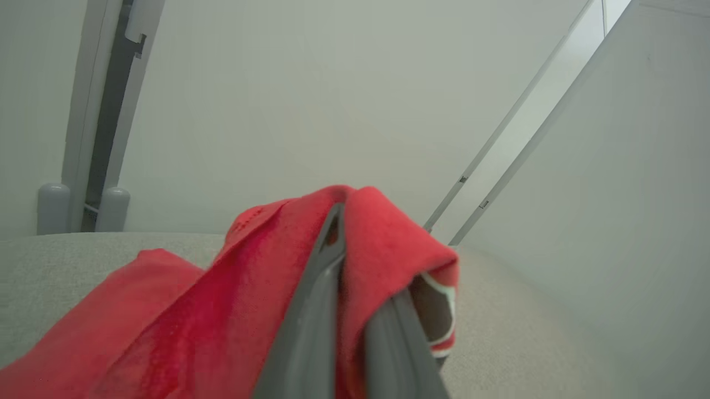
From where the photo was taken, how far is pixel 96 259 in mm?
234

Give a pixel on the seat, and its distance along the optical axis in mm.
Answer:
(526, 311), 563 mm

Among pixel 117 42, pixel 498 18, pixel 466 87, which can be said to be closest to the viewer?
pixel 117 42

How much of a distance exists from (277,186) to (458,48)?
0.564m

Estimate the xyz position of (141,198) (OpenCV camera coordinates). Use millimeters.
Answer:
(-391, 1, 495)

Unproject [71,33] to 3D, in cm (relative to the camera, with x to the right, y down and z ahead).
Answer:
(-35.4, -20.8, 31.8)

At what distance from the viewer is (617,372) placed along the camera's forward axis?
54.7 centimetres

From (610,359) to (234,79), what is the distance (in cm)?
99.5

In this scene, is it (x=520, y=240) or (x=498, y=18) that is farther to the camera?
(x=520, y=240)

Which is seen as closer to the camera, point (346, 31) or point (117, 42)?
point (117, 42)

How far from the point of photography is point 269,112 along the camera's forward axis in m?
0.522

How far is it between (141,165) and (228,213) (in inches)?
7.76

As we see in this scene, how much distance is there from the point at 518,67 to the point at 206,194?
0.976 metres

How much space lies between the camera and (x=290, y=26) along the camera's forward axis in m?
0.449

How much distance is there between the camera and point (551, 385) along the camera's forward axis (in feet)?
1.222

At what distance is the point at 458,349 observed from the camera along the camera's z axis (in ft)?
1.115

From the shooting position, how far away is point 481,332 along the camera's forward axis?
0.401 m

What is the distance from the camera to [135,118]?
16.33 inches
